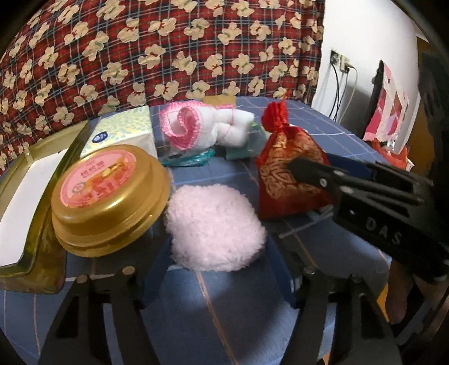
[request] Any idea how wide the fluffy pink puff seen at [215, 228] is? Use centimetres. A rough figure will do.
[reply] 7 cm
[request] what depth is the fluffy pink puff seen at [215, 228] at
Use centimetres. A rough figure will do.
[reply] 10 cm
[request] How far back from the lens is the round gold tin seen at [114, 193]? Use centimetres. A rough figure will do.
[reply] 10 cm
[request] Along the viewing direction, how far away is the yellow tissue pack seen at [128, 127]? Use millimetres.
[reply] 175 mm
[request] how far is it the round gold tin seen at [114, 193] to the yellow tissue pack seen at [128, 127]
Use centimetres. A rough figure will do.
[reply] 12 cm
